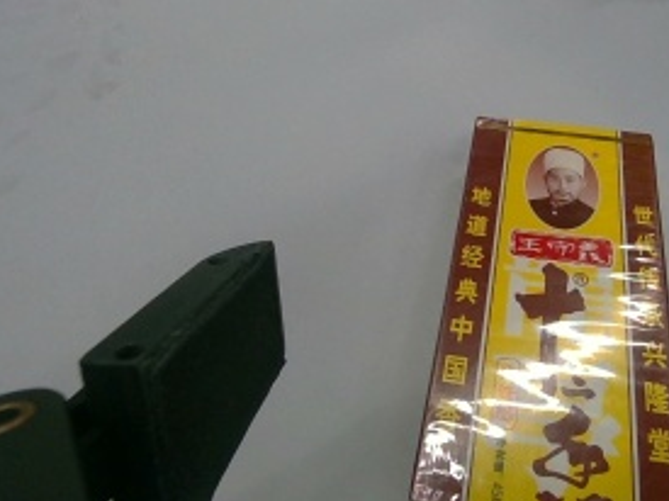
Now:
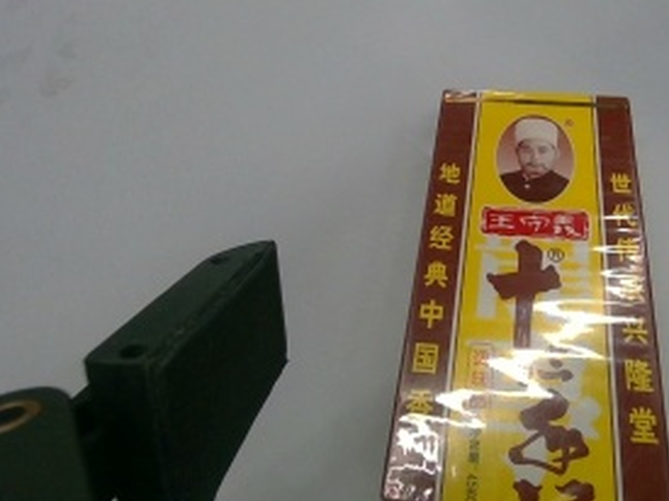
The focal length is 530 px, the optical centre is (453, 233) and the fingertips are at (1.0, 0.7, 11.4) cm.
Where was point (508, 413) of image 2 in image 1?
[533, 426]
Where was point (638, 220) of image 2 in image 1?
[659, 250]
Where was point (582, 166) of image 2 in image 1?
[607, 197]
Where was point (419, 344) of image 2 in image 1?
[449, 356]
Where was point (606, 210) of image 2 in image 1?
[629, 240]
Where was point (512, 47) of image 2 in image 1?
[539, 80]
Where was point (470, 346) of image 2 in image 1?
[498, 361]
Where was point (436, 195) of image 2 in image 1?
[468, 216]
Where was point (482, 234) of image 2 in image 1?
[511, 256]
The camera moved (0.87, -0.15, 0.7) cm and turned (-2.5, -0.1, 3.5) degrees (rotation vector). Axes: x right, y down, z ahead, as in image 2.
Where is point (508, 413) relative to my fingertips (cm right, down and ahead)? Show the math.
In image 1: (533, 426)
Lens distortion: small
Corrected for the turn = (533, 426) rotated by (2.5, 0.1, -3.5) degrees = (544, 395)
Disparity in x = 544 - 508 = 36 px
Pixels from centre = 544 - 453 = 91 px
Depth = (focal length × move right - pixels from centre × move ahead) / disparity = (530 × 0.87 - 91 × 0.7) / 36 = (461.1 - 63.7) / 36 = 397.4 / 36 = 11.0 cm
Right of the camera = (x - centre x) × depth / focal length = (508 - 453) × 11.0 / 530 = 1.1 cm
Down from the camera = (y - centre y) × depth / focal length = (413 - 233) × 11.0 / 530 = 3.7 cm
Offset = (right, down, depth) - fingertips = (1.1, 3.7, 11.0) - (1.0, 0.7, 11.4) = (0.1, 3.0, -0.4) cm
Between the fingers? no
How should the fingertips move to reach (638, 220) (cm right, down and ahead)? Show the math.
In image 1: (659, 250)
Lens distortion: small
Corrected for the turn = (659, 250) rotated by (2.5, 0.1, -3.5) degrees = (660, 214)
Disparity in x = 660 - 638 = 22 px
Pixels from centre = 660 - 453 = 207 px
Depth = (focal length × move right - pixels from centre × move ahead) / disparity = (530 × 0.87 - 207 × 0.7) / 22 = (461.1 - 144.9) / 22 = 316.2 / 22 = 14.4 cm
Right of the camera = (x - centre x) × depth / focal length = (638 - 453) × 14.4 / 530 = 5.0 cm
Down from the camera = (y - centre y) × depth / focal length = (220 - 233) × 14.4 / 530 = -0.4 cm
Offset = (right, down, depth) - fingertips = (5.0, -0.4, 14.4) - (1.0, 0.7, 11.4) = (4.0, -1.1, 3.0) cm
Between the fingers? no
